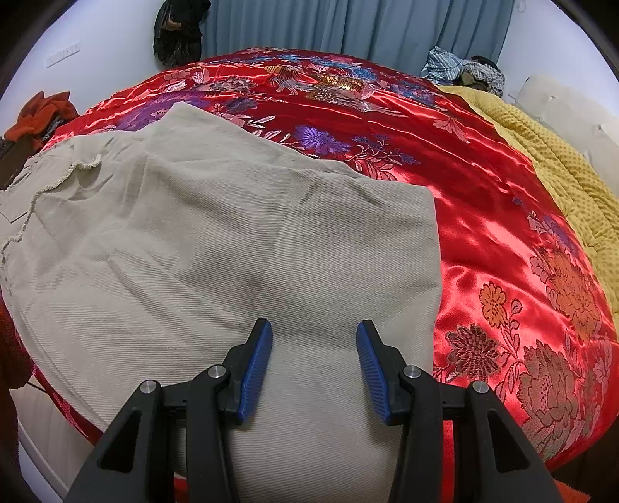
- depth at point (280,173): 16.0 centimetres
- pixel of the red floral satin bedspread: (483,185)
